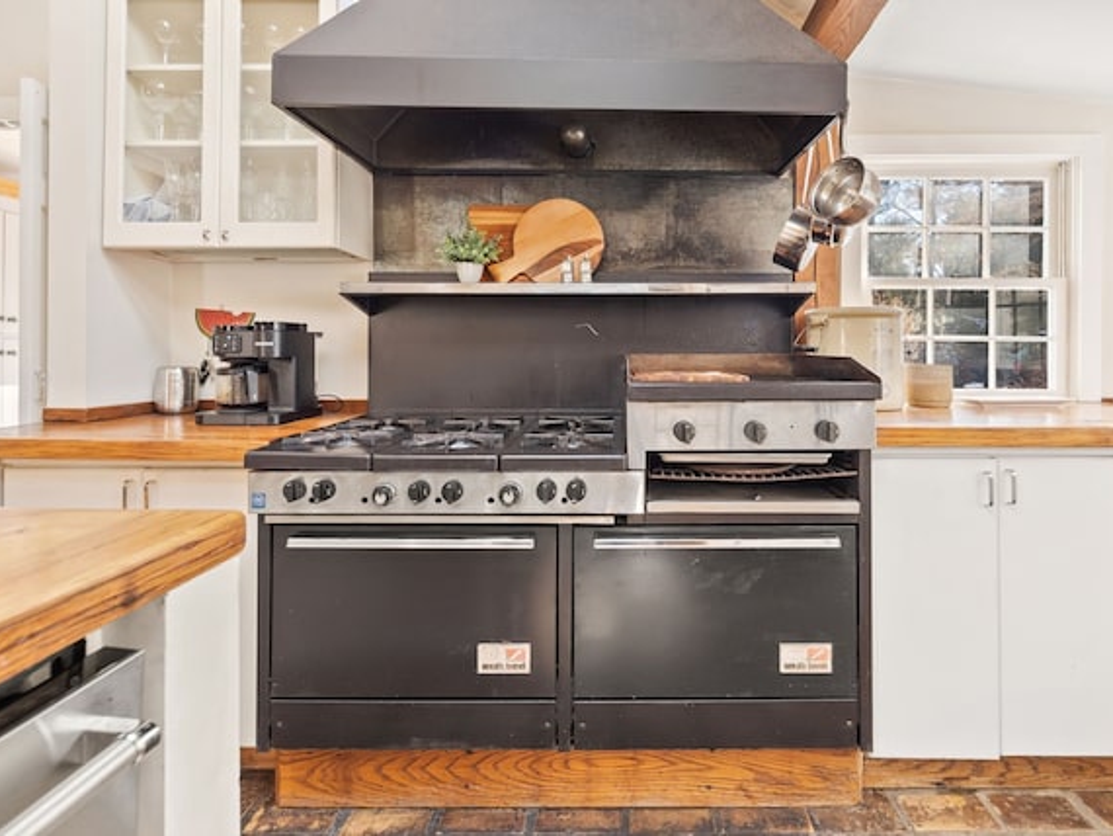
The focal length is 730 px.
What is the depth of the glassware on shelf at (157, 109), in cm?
227.9
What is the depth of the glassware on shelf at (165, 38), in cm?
226.6
